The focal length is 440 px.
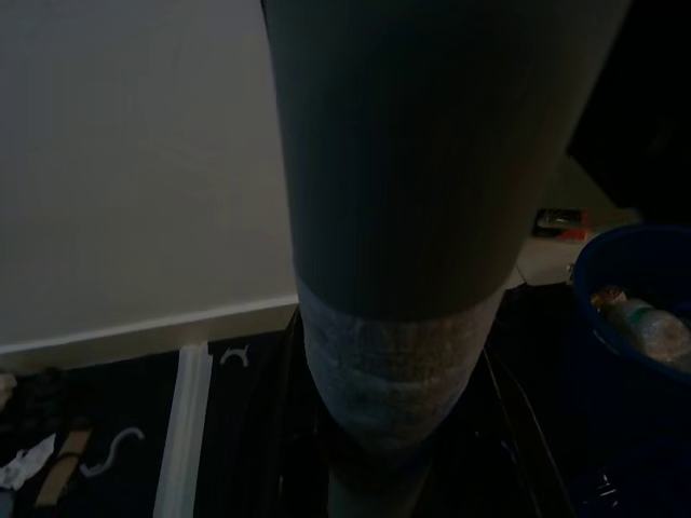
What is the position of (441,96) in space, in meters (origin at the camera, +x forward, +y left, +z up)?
(0.043, -0.009, 0.016)

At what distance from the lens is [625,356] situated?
53.3 cm

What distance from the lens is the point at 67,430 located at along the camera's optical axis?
0.830 metres

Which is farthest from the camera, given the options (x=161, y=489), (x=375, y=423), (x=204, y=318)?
(x=204, y=318)

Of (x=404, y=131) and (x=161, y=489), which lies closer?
(x=404, y=131)

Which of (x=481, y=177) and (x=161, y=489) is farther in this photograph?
(x=161, y=489)

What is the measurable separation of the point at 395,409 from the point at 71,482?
0.946 metres

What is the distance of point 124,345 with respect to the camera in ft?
2.971

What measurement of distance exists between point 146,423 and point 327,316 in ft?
2.997

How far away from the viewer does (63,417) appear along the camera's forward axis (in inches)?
33.34

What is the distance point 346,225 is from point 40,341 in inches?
41.69

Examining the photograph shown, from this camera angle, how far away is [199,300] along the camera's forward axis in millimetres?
856

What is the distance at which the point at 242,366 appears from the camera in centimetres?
88.0

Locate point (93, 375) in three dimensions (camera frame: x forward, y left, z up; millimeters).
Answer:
(913, 543, -247)

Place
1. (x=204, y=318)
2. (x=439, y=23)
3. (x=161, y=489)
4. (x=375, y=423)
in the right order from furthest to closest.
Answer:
(x=204, y=318)
(x=161, y=489)
(x=375, y=423)
(x=439, y=23)

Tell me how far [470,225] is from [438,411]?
0.095 feet

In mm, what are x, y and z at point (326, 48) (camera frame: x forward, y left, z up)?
(43, 2, 21)

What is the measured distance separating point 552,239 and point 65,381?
111.3cm

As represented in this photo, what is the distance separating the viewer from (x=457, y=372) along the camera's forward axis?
0.198ft

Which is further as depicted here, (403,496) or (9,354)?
(9,354)

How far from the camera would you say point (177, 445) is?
2.598ft

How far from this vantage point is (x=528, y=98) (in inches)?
1.71

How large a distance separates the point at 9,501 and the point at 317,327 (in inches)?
39.66
